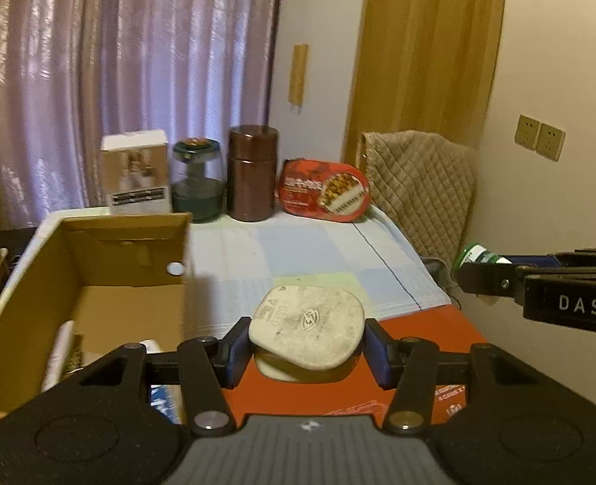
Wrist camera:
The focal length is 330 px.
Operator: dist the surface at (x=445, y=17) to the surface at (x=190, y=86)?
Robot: Approx. 109.3 centimeters
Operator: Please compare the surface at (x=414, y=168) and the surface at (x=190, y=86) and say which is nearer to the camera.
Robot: The surface at (x=414, y=168)
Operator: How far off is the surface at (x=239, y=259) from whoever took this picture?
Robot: Approx. 59.9 centimeters
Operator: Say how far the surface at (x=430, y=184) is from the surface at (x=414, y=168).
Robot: Approx. 8.2 centimeters
